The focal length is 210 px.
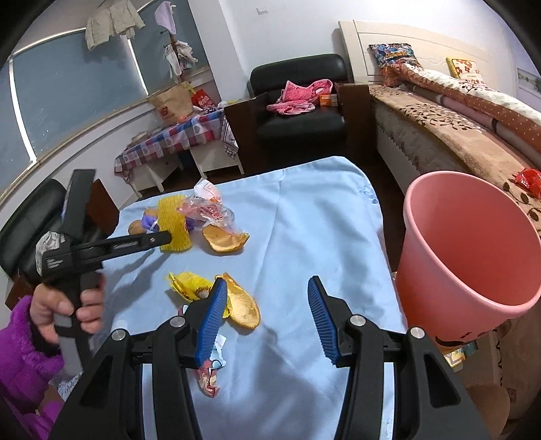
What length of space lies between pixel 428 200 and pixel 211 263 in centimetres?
30.5

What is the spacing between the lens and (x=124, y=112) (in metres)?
1.535

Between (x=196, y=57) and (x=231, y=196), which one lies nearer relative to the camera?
(x=231, y=196)

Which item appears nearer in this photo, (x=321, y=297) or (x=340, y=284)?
(x=321, y=297)

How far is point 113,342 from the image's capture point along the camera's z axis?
0.054m

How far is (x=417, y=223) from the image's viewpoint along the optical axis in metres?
0.229

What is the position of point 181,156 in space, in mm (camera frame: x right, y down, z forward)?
(-926, -770, 1962)

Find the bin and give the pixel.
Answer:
(467, 257)

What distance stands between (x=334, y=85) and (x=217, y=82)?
1063mm

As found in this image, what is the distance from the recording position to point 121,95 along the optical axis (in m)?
1.456

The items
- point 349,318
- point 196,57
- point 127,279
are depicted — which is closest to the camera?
point 349,318

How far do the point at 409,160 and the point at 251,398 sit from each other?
886 mm

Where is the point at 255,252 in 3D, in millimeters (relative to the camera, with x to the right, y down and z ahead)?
(-16, 27, 247)

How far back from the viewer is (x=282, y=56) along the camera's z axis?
1.336m

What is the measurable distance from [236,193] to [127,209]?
31.1 centimetres

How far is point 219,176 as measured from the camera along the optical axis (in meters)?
1.620

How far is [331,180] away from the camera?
0.969 feet

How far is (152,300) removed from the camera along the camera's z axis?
0.225 metres
